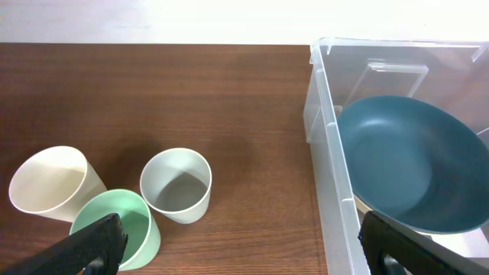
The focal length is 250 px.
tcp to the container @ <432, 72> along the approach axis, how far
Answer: About 31 cm
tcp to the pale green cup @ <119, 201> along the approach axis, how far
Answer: About 14 cm
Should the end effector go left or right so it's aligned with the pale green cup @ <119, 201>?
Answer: Left
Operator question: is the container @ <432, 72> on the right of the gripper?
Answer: Yes
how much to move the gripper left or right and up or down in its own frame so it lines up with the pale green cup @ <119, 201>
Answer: Left: 14 cm, down: 11 cm
